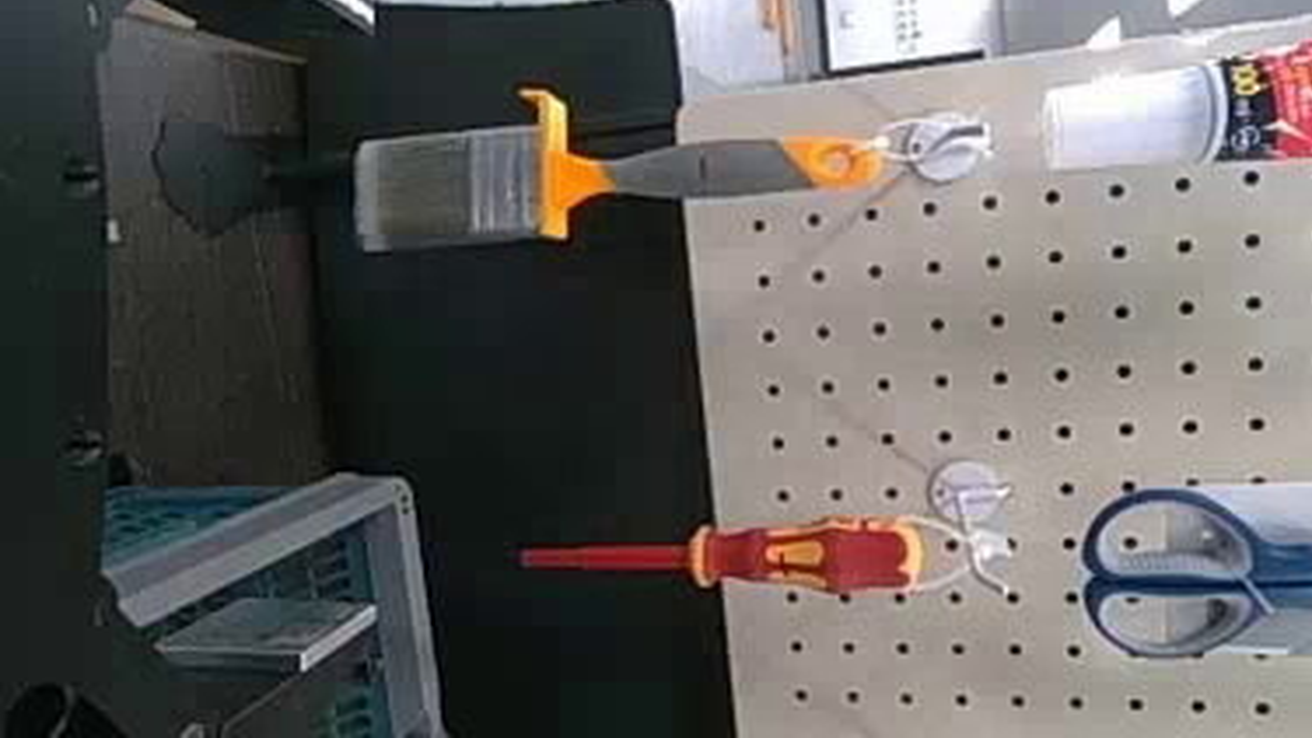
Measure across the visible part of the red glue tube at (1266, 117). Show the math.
Real size ≈ 3.5 cm
Edges: (1262, 55), (1270, 160)
Apparent size = sqrt((1270 - 1262)^2 + (160 - 55)^2) = 105 px
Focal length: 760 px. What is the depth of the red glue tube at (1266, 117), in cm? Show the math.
Depth = focal length * real size / apparent size = 760 * 3.5 / 105 = 25.3 cm
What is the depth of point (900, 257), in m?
0.381
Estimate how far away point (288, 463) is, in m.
0.451
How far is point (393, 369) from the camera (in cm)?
46.0
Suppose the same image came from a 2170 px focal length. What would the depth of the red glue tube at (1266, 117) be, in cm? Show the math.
Depth = focal length * real size / apparent size = 2170 * 3.5 / 105 = 72.3 cm
